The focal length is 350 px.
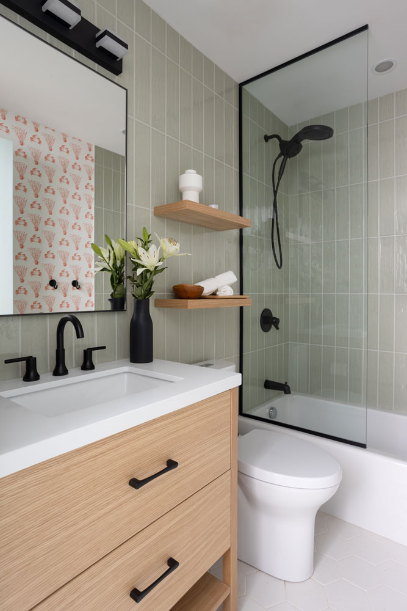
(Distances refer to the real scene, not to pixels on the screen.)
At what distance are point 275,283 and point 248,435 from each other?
924mm

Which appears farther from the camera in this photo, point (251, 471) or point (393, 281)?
point (393, 281)

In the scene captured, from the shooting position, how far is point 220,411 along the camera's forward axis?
1.11m

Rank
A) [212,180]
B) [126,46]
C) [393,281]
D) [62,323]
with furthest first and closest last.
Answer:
[393,281]
[212,180]
[126,46]
[62,323]

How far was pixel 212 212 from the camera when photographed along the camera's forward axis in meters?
1.64

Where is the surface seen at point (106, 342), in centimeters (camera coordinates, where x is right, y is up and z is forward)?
(-39, -15, 140)

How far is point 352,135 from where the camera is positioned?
1.85 metres

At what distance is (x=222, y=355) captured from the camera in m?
2.09

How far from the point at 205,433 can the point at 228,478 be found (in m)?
0.24

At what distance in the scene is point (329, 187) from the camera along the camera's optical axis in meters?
1.94

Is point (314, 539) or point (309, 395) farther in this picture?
point (309, 395)

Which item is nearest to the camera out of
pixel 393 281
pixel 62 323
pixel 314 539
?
pixel 62 323

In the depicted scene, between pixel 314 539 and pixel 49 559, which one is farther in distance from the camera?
pixel 314 539

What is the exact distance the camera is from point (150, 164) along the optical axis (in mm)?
1593

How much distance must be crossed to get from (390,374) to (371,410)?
29cm

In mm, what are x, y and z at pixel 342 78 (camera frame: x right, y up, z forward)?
(747, 1222, 1896)

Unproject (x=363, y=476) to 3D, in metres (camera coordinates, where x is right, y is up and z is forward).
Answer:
(0.79, -0.84, 1.73)

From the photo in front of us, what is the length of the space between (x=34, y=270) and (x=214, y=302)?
0.79m

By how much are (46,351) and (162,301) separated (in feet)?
1.81

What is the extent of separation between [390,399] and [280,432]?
40.1 inches

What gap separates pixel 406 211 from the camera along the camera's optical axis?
2.36 metres

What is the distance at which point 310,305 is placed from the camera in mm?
2051

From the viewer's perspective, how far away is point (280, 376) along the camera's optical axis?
7.20 feet
